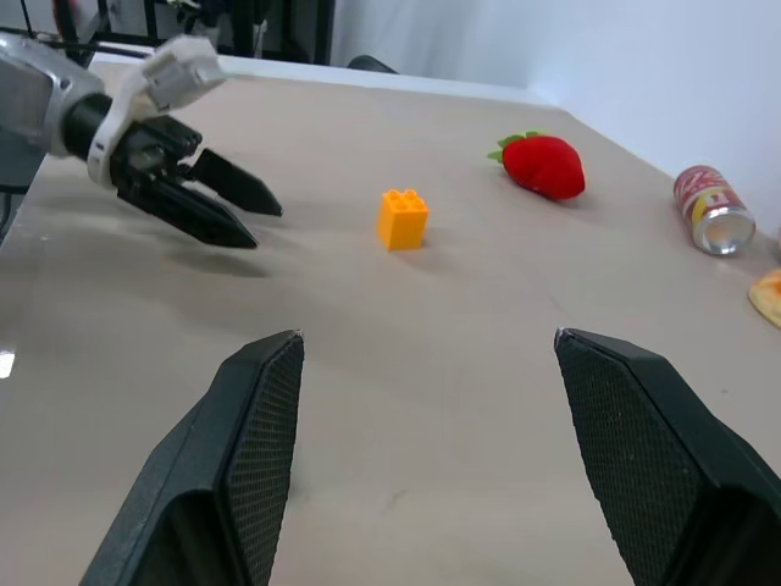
[request] Planning a pinch grasp on the yellow-orange cube located at (x=403, y=210): how wide is it?
[reply] 3.6 centimeters
[request] Length of the yellow-orange cube located at (x=403, y=210)?
[reply] close to 5.1 centimeters
